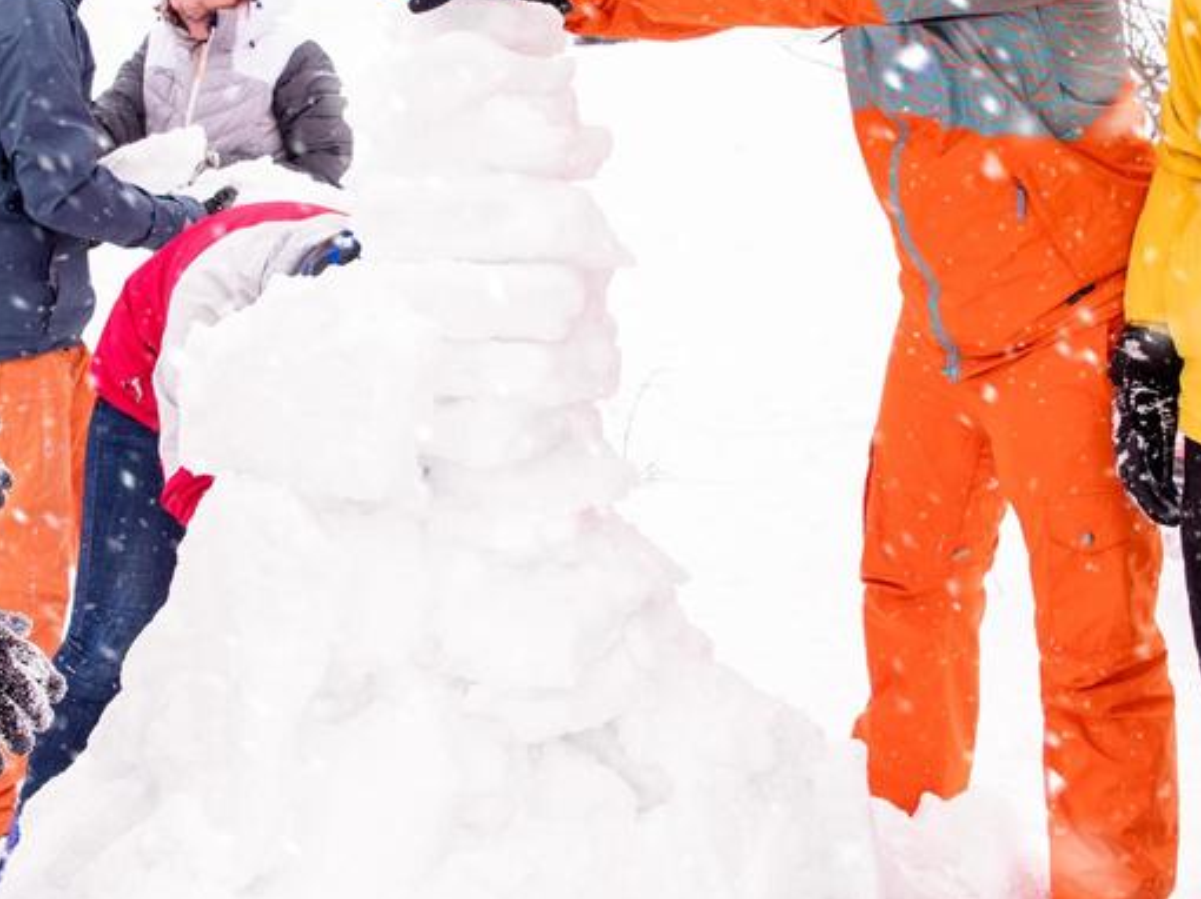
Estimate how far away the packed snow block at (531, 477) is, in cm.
271.1
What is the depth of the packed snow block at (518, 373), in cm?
267.6
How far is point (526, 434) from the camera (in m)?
2.678
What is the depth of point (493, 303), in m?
2.695
